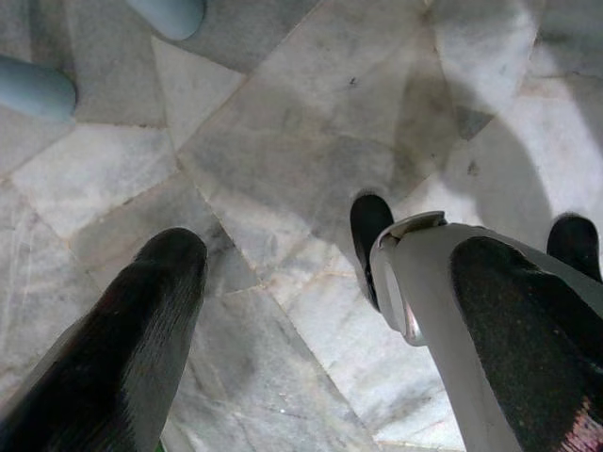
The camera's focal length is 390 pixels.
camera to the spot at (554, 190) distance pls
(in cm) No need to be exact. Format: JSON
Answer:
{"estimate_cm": 60}
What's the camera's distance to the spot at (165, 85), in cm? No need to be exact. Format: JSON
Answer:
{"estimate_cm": 65}
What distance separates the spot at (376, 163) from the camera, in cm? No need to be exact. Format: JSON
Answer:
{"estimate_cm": 63}
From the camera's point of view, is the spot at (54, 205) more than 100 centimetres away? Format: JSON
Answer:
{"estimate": false}
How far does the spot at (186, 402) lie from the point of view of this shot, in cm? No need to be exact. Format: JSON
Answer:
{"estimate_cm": 72}
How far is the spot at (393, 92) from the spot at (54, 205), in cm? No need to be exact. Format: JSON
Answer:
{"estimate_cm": 64}
